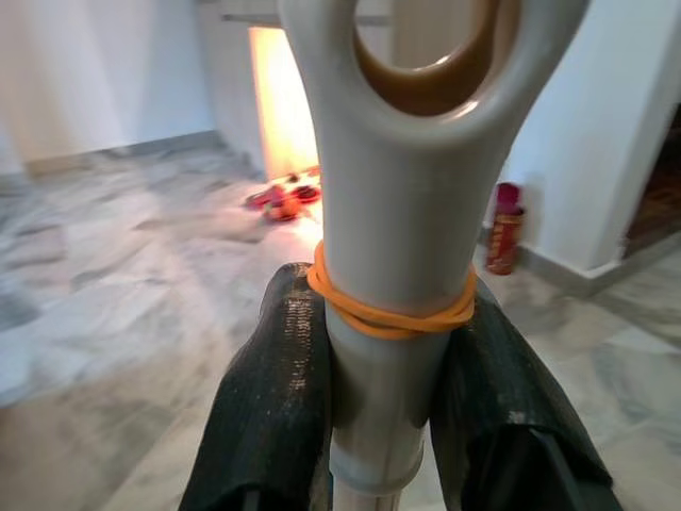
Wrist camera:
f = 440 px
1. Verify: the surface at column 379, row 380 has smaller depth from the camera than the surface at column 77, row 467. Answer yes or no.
yes
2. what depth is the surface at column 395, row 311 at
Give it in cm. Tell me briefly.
It's 6.0 cm away.
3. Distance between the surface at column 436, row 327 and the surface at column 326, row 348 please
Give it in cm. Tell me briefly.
1.7 cm
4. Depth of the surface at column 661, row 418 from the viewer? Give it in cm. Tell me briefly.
96.8 cm, roughly.
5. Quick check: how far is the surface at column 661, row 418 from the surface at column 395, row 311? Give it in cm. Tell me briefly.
They're about 120.2 cm apart.
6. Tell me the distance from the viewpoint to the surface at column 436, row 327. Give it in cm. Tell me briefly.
It's about 6.0 cm away.
